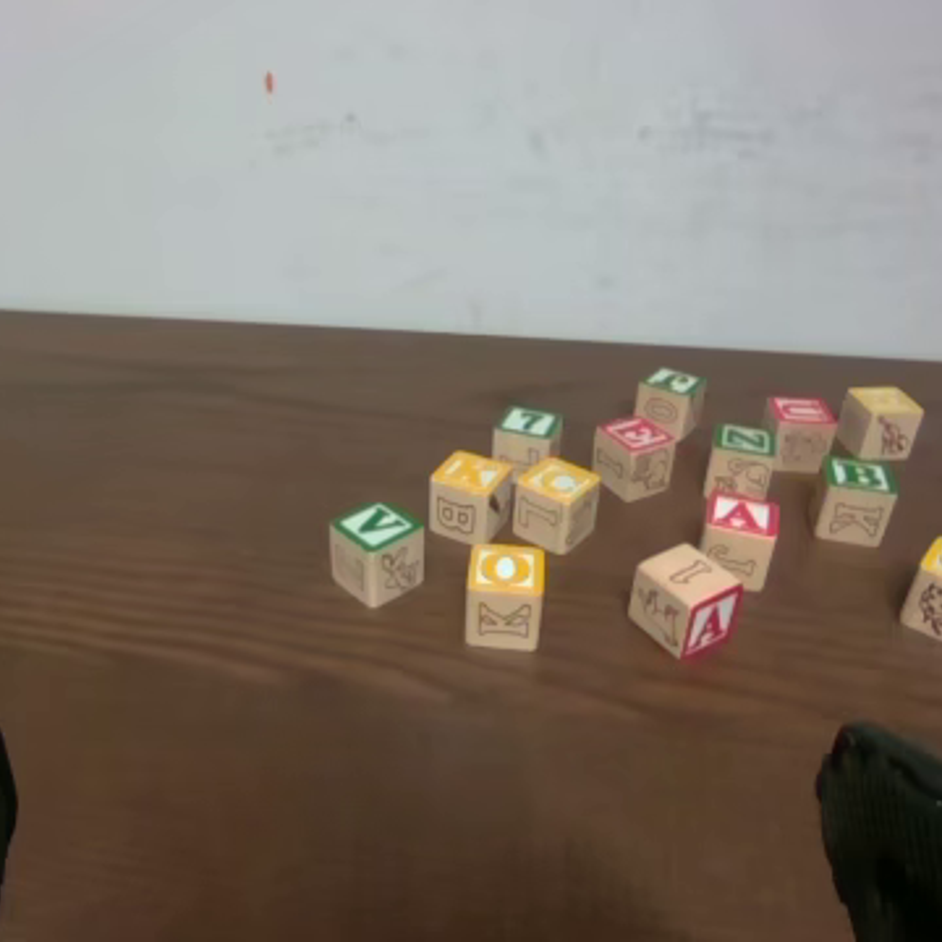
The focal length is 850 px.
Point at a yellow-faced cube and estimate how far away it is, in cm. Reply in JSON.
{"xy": [503, 566], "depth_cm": 34.0}
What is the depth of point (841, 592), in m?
0.373
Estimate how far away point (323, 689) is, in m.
0.325
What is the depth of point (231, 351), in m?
0.594
